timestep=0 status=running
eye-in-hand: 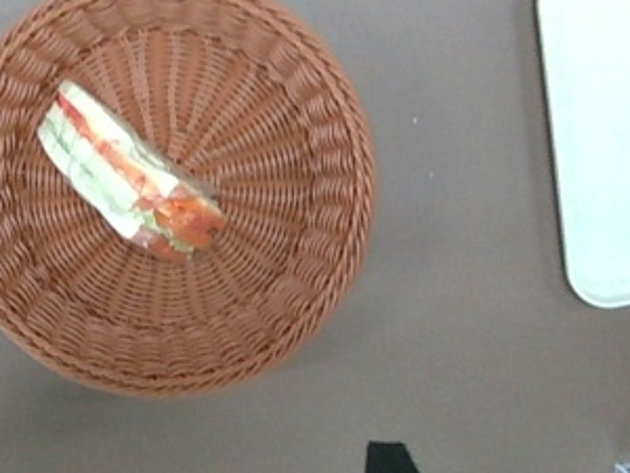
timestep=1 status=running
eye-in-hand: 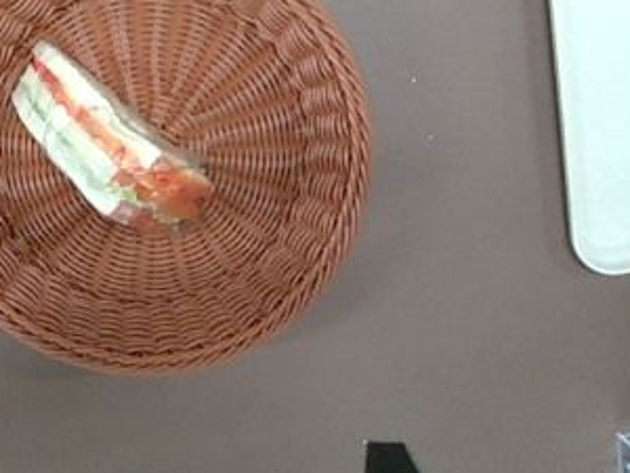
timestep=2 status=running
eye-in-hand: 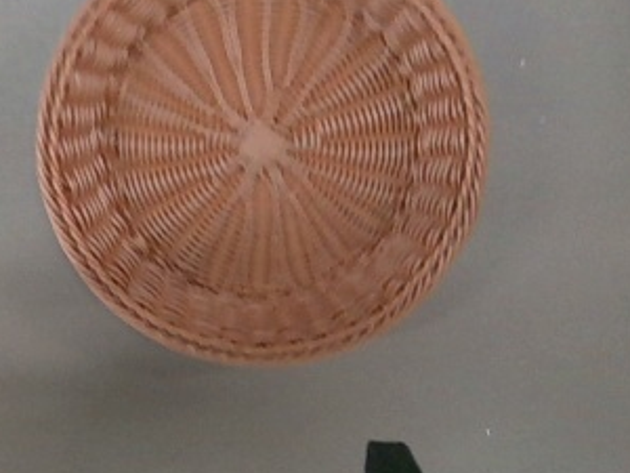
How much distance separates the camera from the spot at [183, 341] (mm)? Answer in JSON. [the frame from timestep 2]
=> {"result_mm": 544}
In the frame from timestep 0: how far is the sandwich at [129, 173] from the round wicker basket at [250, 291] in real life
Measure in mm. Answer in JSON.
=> {"result_mm": 155}
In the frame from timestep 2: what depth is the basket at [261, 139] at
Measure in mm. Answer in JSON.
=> {"result_mm": 567}
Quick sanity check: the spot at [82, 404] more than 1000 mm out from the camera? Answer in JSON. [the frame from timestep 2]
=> {"result": false}
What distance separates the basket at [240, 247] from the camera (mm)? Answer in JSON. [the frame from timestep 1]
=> {"result_mm": 572}
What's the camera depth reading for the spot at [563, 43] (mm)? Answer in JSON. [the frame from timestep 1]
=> {"result_mm": 592}
